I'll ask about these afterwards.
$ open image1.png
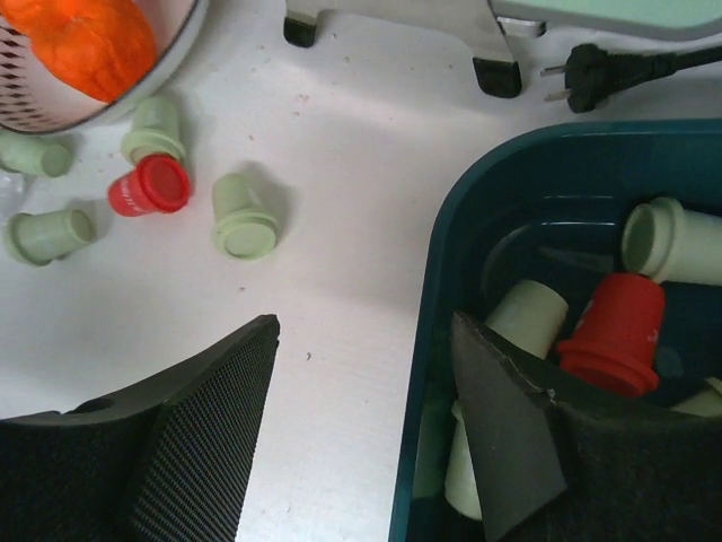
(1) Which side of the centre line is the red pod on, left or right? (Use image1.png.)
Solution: left
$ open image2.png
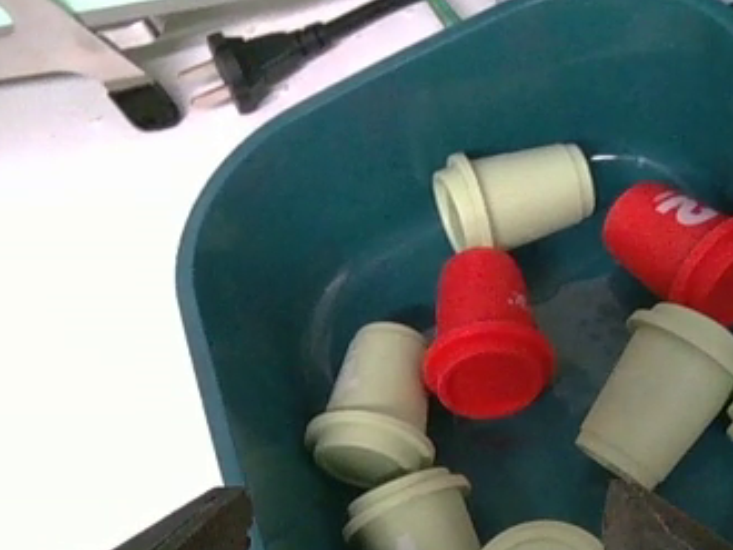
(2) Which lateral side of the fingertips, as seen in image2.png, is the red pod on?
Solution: right
